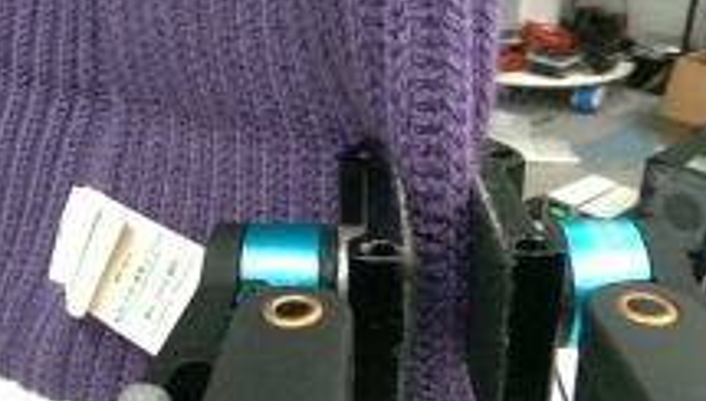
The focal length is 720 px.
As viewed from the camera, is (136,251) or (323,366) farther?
(136,251)

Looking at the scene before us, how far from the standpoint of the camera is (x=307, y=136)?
14.7cm

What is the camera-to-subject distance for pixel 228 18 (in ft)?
0.472

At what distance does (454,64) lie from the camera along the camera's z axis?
0.097m

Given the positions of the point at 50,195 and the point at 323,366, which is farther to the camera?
the point at 50,195

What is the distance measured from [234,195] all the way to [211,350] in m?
0.089

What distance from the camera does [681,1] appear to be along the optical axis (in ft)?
10.073

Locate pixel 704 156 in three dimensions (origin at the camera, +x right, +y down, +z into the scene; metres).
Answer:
(0.743, -0.094, 1.504)

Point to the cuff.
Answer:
(428, 271)

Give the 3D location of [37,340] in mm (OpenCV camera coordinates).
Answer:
(-83, 36, 188)

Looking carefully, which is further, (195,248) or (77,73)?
(77,73)

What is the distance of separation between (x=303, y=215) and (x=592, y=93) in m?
2.914

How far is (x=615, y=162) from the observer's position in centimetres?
240.0

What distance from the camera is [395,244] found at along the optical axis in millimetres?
89

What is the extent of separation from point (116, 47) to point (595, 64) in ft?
9.954

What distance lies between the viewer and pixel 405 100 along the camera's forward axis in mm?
101

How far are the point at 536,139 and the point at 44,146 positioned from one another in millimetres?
2505

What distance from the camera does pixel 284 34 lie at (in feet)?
0.441
